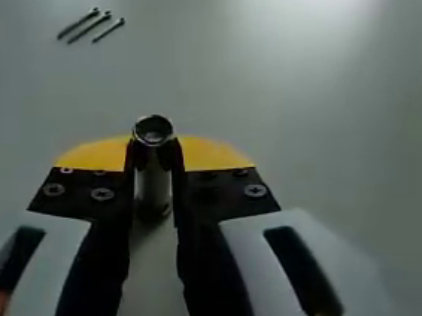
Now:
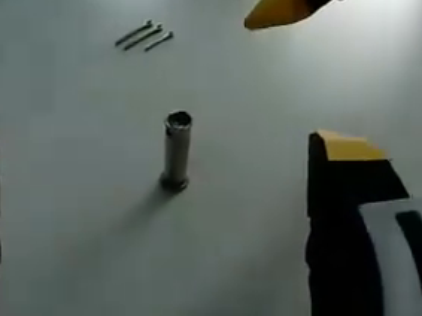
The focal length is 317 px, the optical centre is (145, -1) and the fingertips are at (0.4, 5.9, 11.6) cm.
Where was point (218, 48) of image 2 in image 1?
[174, 34]
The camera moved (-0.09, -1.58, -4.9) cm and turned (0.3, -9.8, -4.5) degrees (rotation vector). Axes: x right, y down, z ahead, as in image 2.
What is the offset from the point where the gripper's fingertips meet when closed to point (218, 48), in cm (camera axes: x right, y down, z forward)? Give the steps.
Match in image 1: (174, 34)
Lens distortion: too large to triangulate
Depth by eye ~ 30.8 cm
Right of the camera ~ 7.3 cm
Down from the camera ~ 4.9 cm
Offset = (right, down, depth) - fingertips = (7.3, 4.9, 30.8) - (0.4, 5.9, 11.6) = (6.9, -1.0, 19.2) cm
Between the fingers? no
